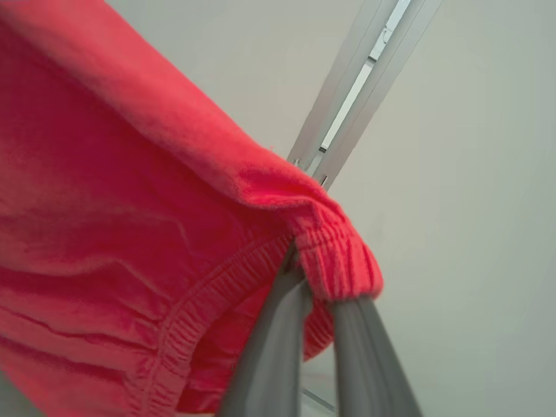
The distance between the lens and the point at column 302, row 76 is 0.39 meters.
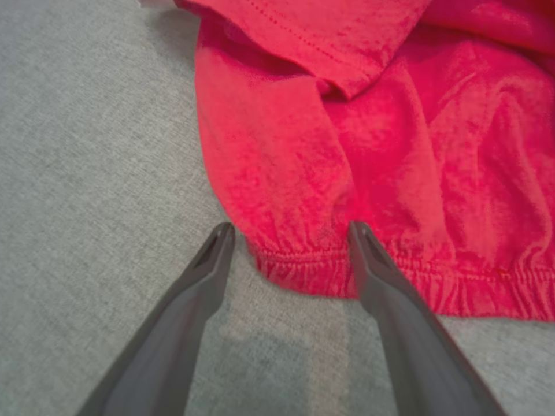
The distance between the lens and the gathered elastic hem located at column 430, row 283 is 0.10 meters.
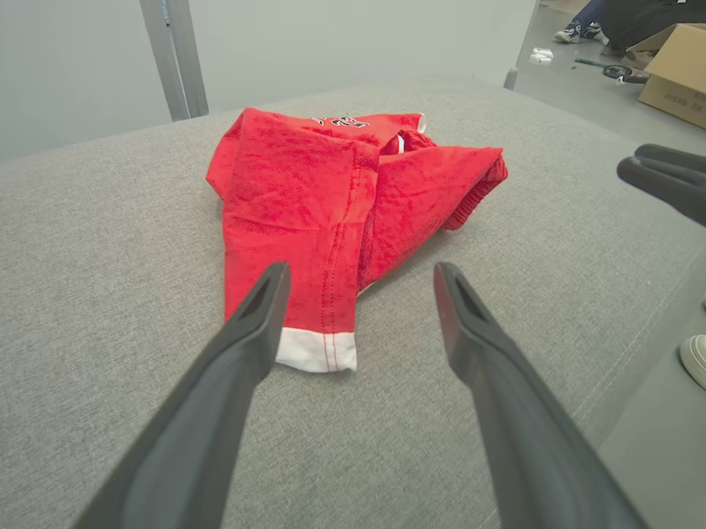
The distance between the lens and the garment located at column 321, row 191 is 0.23 meters.
